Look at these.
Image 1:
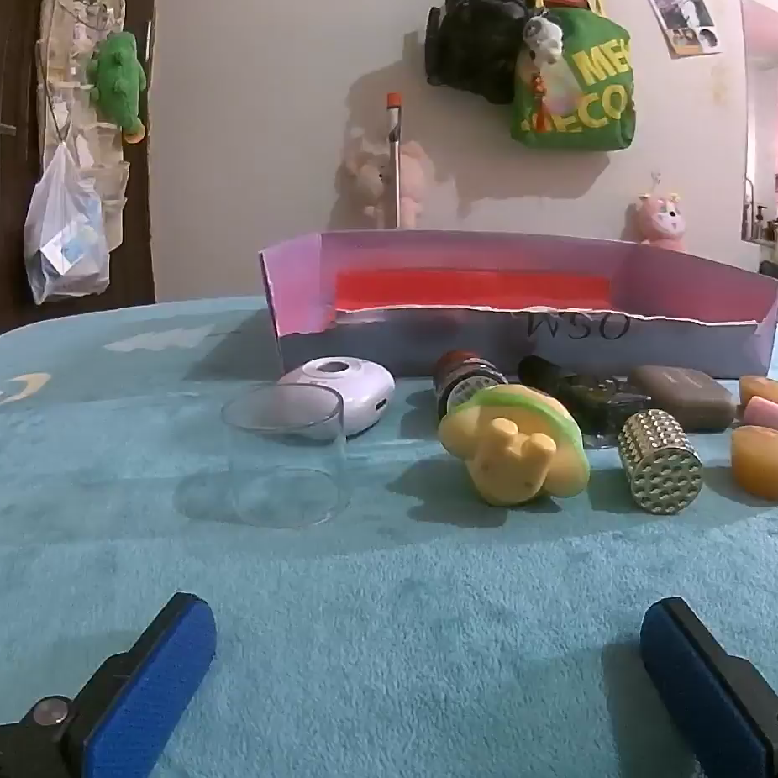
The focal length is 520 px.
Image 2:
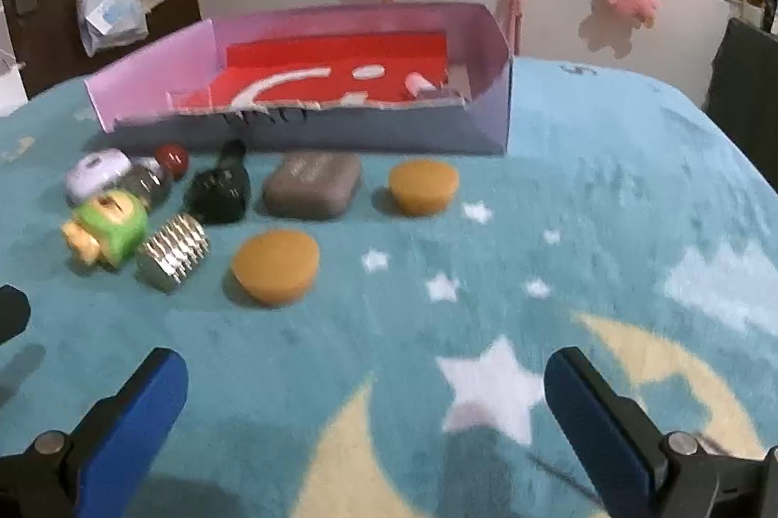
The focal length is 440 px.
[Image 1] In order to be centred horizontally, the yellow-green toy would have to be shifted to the left.
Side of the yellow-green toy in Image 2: left.
